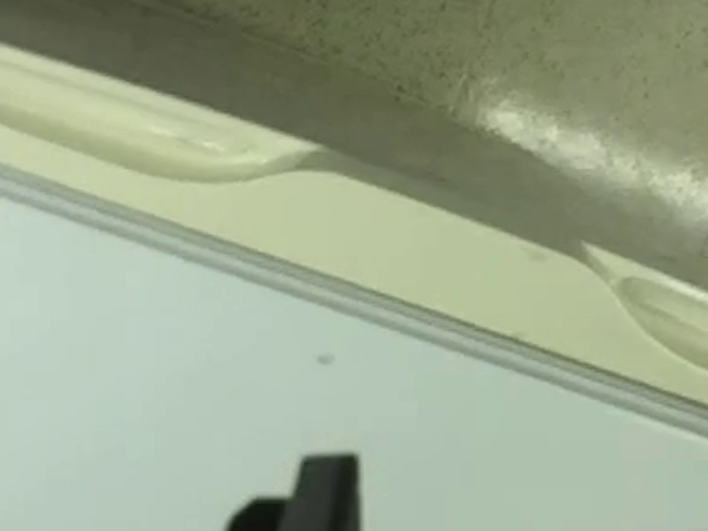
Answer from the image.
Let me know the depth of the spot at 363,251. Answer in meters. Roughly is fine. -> 0.46 meters
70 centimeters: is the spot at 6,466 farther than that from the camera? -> no
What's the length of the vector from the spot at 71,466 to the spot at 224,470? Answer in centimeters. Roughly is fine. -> 5 centimeters
